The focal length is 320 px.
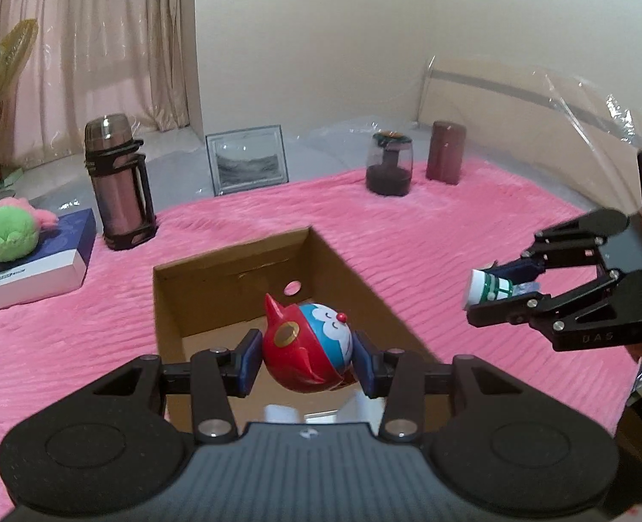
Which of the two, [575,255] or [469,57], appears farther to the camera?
[469,57]

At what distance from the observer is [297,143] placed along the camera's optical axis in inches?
48.44

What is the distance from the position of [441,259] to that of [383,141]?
350mm

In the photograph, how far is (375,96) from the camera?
59.21 inches

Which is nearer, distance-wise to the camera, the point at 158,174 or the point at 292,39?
the point at 158,174

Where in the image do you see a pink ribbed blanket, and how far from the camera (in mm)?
[445,228], 665 mm

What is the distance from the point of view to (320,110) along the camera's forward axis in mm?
1413

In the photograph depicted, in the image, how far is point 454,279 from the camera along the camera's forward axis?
524 mm

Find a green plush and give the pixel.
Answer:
[10, 234]

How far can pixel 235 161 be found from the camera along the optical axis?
2.660 feet

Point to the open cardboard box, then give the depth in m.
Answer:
(231,270), 0.388 m

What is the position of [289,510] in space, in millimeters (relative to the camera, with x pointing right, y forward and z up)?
(-5, 39, -40)

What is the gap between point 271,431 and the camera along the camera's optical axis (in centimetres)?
6.0

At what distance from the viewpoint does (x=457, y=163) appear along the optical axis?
2.883 ft

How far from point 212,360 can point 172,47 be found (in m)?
2.00

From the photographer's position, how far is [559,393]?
0.32m

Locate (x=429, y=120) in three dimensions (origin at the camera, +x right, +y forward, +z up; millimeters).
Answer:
(627, 1629, 801)

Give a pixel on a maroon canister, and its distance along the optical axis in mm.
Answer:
(447, 153), 865 mm

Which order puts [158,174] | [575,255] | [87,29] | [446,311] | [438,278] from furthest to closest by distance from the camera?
[87,29] → [158,174] → [438,278] → [446,311] → [575,255]

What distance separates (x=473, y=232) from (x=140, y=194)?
732mm

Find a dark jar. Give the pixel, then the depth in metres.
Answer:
(389, 168), 0.783 metres

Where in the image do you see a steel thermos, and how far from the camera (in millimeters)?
(118, 181), 531 millimeters

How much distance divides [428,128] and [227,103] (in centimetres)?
109.2
